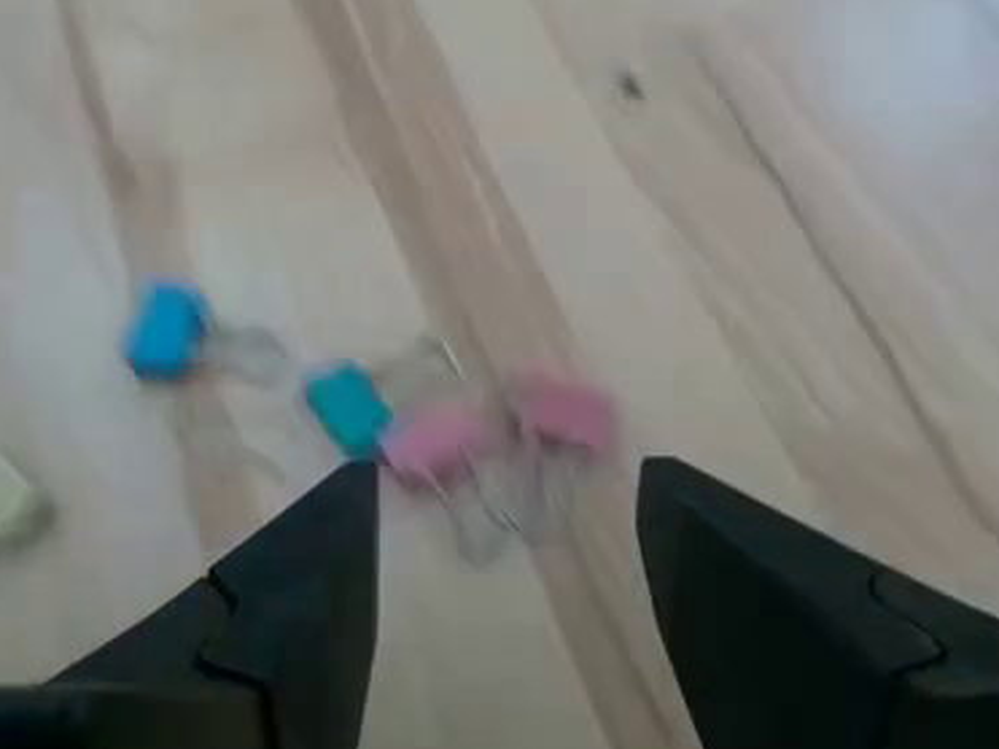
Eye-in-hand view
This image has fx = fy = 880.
Turn the picture a quarter turn counterclockwise: would the blue clip located at (173, 321) be above or below the pink clip located at (561, 408)?
a: above b: below
b
If the camera were rotated 180 degrees about its viewing axis, would the blue clip located at (173, 321) appear to the right of the gripper?
a: yes b: no
a
